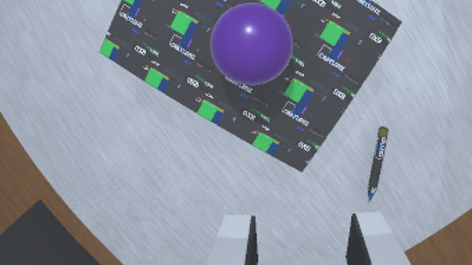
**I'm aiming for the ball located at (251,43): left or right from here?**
That's left.

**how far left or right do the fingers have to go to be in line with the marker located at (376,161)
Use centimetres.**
That's 10.0 cm right.

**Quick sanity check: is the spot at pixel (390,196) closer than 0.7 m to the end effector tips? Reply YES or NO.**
YES.

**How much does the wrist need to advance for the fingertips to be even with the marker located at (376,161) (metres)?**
Roughly 0.247 m.

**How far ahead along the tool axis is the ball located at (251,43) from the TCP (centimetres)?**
About 12.7 cm, forward only.

